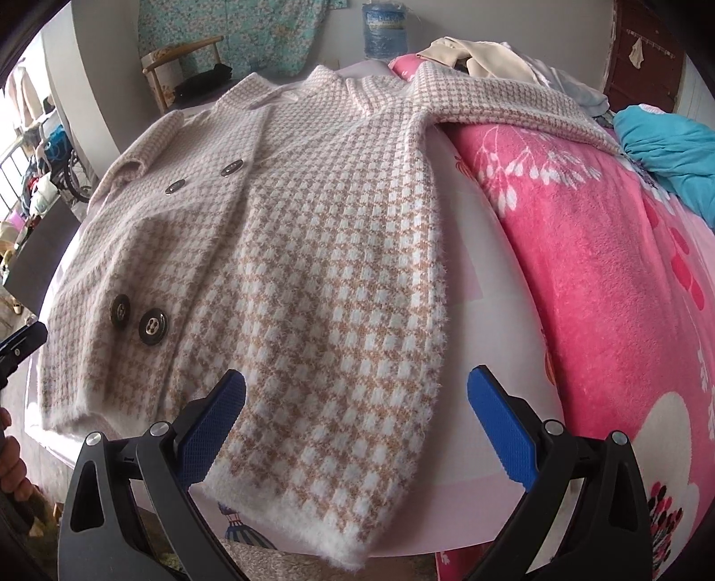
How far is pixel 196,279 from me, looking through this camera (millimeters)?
Roughly 176 millimeters from the viewpoint.
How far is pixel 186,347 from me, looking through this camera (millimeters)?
Roughly 151 millimeters from the viewpoint.
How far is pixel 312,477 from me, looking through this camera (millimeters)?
Roughly 112 millimeters from the viewpoint.
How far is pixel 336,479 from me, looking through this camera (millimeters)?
Roughly 110 millimeters from the viewpoint.
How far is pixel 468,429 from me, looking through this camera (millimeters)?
Roughly 126 millimeters from the viewpoint.
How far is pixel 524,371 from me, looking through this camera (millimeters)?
Roughly 136 millimeters from the viewpoint.
